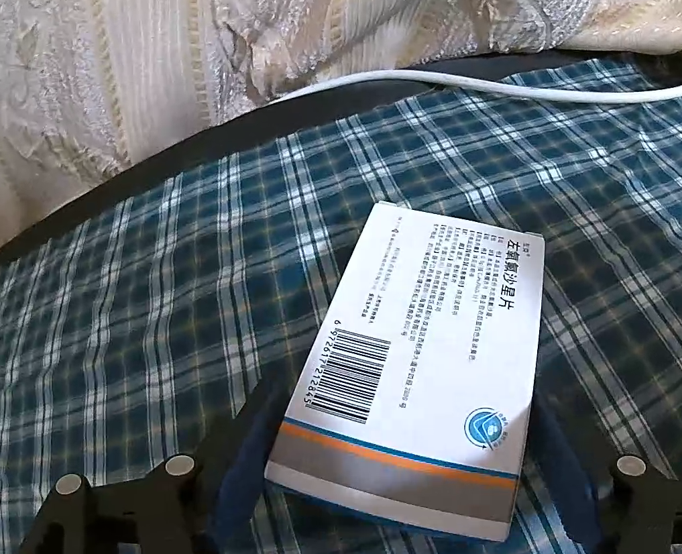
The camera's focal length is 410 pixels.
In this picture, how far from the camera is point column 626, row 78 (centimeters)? 22.6cm
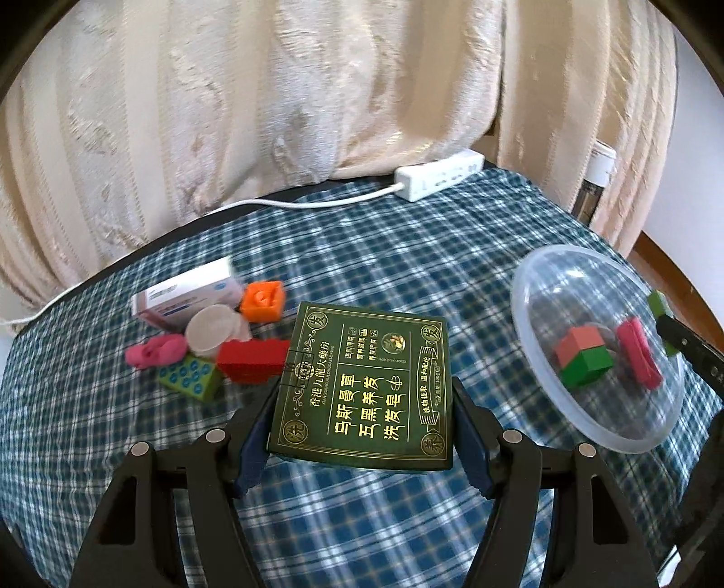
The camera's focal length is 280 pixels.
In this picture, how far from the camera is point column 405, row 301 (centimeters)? 24.7cm
